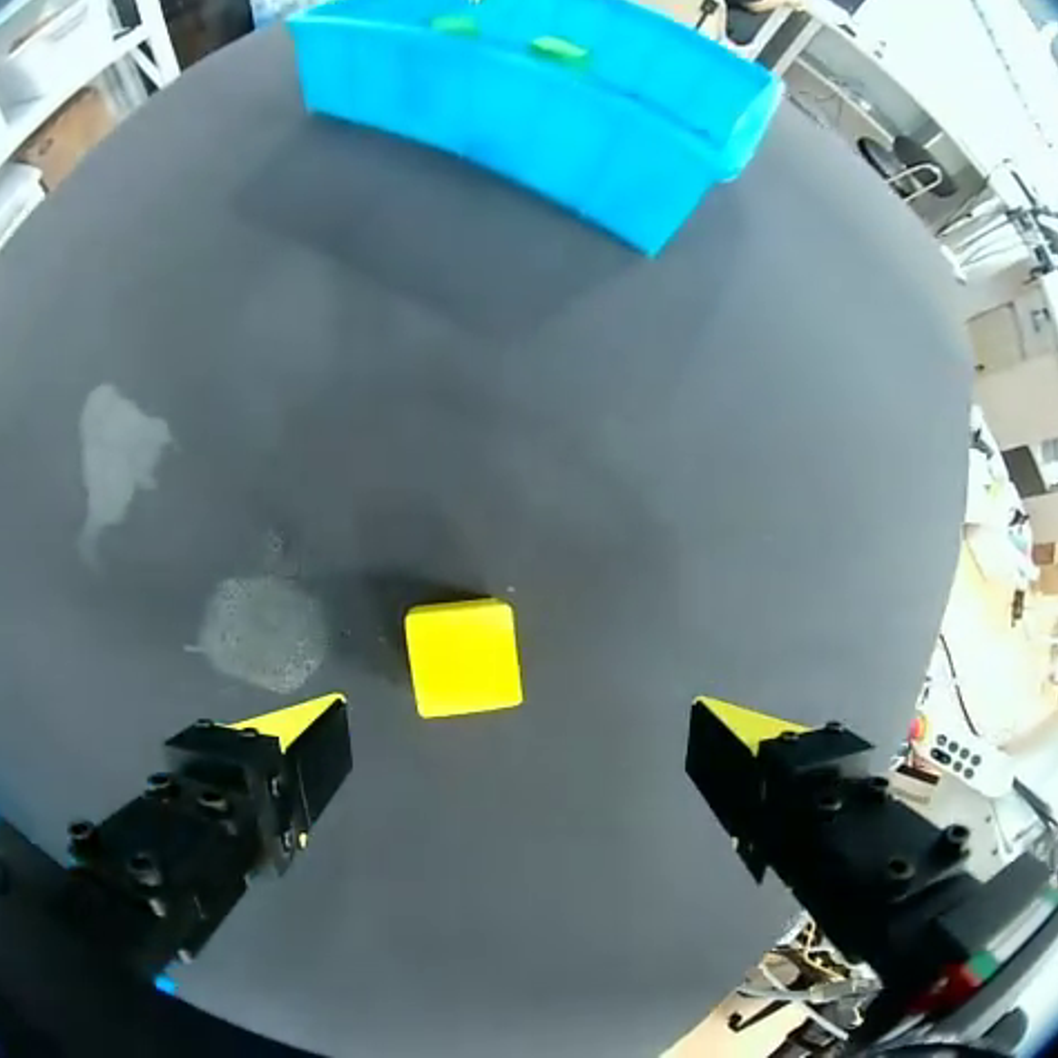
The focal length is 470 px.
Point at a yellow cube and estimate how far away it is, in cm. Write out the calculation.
Position in the image: (463, 657)
Endpoints: (411, 664), (515, 652)
Span in the image = √((515 - 411)² + (664 - 652)²) = 105 px
Actual span ≈ 2.9 cm
Distance from the camera = focal length × actual span / span in the image = 470 × 2.9 / 105 = 13.0 cm
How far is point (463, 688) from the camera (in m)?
0.125
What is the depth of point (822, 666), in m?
0.187
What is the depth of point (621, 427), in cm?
17.7
